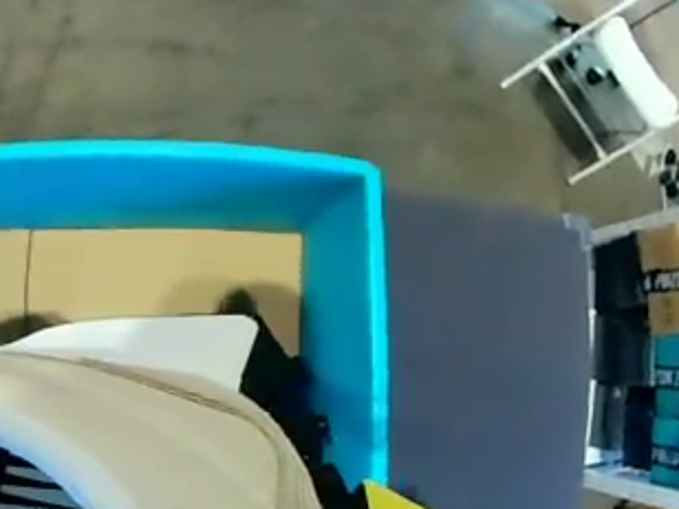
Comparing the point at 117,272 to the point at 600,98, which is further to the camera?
the point at 600,98

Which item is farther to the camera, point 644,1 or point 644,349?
point 644,1

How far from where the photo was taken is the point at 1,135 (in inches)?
38.11

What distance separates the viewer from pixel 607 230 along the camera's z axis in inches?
49.92

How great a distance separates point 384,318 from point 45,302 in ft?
0.805

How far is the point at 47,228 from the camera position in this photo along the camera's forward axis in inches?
11.56

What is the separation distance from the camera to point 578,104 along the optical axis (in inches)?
67.70

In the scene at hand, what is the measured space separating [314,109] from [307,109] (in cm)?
1.9

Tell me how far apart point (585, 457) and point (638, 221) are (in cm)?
100.0

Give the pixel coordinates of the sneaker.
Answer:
[142, 501]

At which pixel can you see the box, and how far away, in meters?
(76, 188), 0.230 meters

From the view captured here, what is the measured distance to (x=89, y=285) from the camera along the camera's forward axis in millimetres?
303

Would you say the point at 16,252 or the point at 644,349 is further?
the point at 644,349

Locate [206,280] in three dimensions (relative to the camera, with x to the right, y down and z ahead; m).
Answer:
(-0.098, 0.018, 0.332)

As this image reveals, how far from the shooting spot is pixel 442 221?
0.413 metres

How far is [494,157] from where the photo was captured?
146.0cm

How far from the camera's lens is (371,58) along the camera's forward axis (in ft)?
4.490

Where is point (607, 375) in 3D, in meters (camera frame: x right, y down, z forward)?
(0.816, 0.342, 1.206)

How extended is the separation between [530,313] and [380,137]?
97.5 cm
